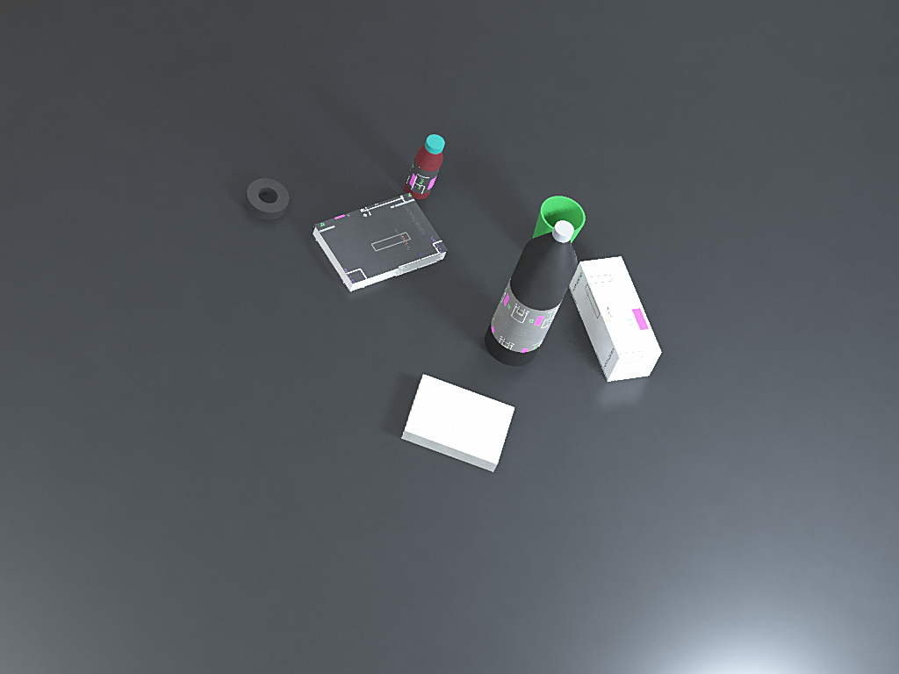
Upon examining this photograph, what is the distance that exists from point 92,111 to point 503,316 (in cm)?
75.9

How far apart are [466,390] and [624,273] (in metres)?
0.36

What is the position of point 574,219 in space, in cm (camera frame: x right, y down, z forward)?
(20.3, -19.0, 521.8)

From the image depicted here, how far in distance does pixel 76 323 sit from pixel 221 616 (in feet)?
1.80

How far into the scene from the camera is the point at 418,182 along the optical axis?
523.8 cm

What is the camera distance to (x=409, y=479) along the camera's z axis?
4948 mm

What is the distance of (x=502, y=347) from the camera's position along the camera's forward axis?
200.55 inches

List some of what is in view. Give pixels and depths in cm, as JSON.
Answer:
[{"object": "bottle", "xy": [425, 168], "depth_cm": 520.8}]

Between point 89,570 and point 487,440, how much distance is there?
26.67 inches

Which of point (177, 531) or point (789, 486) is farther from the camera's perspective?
point (789, 486)

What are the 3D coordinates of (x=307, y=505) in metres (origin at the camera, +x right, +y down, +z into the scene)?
(-0.215, 0.255, 4.874)

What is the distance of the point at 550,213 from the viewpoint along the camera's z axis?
5227 millimetres

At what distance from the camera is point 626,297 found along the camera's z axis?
5173 mm

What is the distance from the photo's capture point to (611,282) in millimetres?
5184

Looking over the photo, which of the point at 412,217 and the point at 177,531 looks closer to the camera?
the point at 177,531

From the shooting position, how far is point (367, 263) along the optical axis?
5.14 meters

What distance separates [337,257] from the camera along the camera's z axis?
5.13 m
